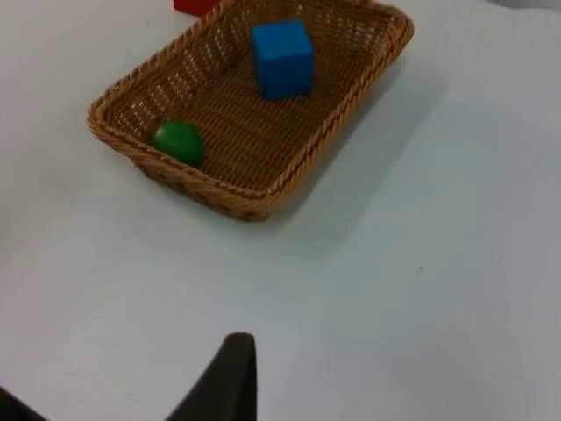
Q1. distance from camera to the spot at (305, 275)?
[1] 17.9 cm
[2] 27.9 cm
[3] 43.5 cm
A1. 3

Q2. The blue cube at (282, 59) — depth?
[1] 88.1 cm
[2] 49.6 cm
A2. 2

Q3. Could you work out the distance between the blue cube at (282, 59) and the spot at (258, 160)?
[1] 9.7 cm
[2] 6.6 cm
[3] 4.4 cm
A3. 1

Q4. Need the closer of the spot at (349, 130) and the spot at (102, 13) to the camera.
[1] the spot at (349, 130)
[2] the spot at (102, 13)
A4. 1

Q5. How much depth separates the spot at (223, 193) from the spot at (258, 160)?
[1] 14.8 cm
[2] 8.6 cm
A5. 2

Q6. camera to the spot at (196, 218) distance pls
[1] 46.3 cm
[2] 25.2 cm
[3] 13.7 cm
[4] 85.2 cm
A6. 1

